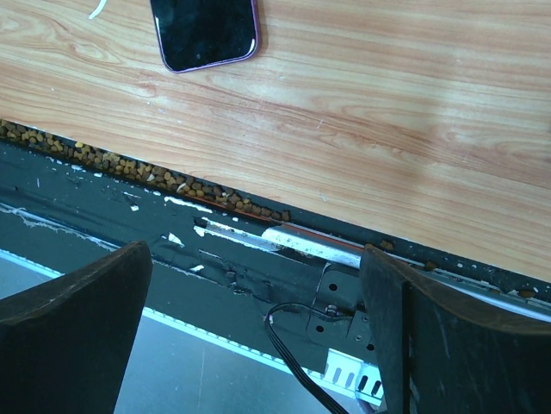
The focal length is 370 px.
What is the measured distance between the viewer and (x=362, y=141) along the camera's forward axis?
24.1cm

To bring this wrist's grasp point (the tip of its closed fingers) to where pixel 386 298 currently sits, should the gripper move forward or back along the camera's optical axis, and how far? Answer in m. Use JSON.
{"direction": "back", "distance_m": 0.036}

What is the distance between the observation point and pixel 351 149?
0.245m

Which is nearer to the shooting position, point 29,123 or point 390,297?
point 390,297

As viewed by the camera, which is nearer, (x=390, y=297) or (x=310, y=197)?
(x=390, y=297)

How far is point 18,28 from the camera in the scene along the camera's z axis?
0.942 feet

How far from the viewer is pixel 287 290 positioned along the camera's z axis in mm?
297

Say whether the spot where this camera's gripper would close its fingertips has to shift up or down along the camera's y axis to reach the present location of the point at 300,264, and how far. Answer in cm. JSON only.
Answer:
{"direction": "down", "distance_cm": 2.7}

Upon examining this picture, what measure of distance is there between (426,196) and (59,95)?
11.52 inches

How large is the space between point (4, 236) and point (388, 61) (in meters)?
0.394

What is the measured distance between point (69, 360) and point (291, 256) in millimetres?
209

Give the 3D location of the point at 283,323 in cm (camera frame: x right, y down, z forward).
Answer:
(0.7, 9.6, 30.6)

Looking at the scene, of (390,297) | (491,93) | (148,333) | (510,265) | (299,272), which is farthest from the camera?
(148,333)

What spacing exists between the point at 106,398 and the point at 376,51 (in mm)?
218

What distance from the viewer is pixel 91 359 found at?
0.099 meters

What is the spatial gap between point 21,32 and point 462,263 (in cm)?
37.7

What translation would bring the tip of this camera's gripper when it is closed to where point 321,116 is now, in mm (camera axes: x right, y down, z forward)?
(39, -76, 94)

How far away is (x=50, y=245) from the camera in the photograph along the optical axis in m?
0.354

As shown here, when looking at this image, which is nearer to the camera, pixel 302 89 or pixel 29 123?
pixel 302 89

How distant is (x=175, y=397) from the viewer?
0.376 m

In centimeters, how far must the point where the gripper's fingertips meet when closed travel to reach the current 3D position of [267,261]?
14.7

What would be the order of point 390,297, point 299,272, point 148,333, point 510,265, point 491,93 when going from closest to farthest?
1. point 390,297
2. point 491,93
3. point 510,265
4. point 299,272
5. point 148,333

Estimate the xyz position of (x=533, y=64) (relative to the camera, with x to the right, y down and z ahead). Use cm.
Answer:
(14.1, -7.8, 20.2)

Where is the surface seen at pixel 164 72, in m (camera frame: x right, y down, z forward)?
(-0.081, -0.097, 0.264)

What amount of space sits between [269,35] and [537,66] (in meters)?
0.155

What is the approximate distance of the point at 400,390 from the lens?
0.330ft

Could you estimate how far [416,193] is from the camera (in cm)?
24.3
